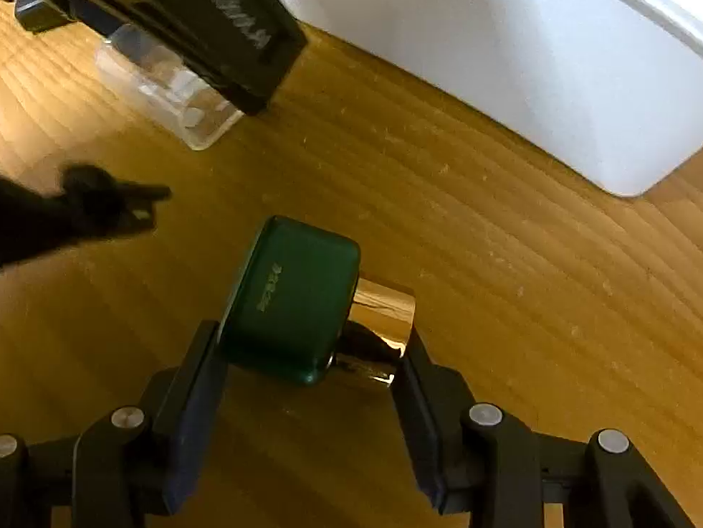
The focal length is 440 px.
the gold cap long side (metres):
0.023
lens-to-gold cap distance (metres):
0.100
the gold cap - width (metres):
0.016
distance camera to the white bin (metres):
0.092
